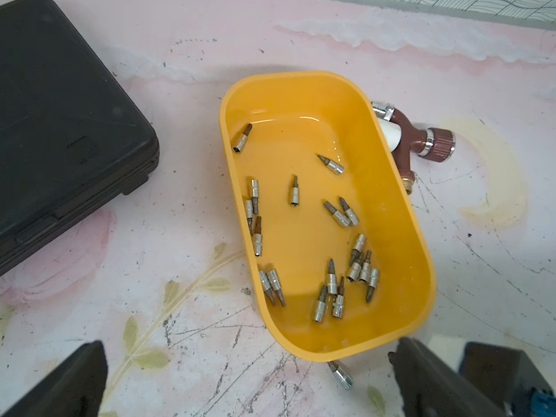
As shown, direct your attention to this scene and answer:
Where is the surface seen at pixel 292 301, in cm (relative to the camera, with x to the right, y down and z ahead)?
(1.3, 8.3, 31.1)

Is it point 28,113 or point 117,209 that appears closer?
point 28,113

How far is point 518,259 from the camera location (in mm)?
410

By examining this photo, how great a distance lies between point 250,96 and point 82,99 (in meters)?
0.154

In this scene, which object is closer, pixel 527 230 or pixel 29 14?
pixel 29 14

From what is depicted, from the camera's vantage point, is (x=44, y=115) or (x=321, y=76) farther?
(x=321, y=76)

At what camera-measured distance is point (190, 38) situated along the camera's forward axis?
366 mm

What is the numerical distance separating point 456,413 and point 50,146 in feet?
0.914

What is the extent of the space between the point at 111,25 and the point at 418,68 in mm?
422

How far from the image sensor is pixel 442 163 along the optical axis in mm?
421

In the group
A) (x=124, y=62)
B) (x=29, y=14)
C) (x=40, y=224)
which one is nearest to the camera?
(x=40, y=224)

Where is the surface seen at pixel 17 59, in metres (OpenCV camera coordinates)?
(-0.220, -0.118, 0.234)

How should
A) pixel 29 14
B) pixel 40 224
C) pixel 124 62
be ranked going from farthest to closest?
pixel 124 62, pixel 29 14, pixel 40 224

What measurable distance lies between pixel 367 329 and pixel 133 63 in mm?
360

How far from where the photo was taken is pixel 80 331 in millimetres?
255

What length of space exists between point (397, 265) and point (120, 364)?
0.883 ft

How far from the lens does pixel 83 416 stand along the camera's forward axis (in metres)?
0.085

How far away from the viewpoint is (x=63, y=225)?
9.53 inches

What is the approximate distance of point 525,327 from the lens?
38.4 cm

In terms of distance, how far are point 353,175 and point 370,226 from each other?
2.27 inches

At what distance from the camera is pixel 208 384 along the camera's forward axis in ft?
0.898

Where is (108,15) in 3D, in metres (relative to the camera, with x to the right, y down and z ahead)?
(-0.204, -0.218, 0.341)

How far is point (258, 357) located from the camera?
0.291 metres
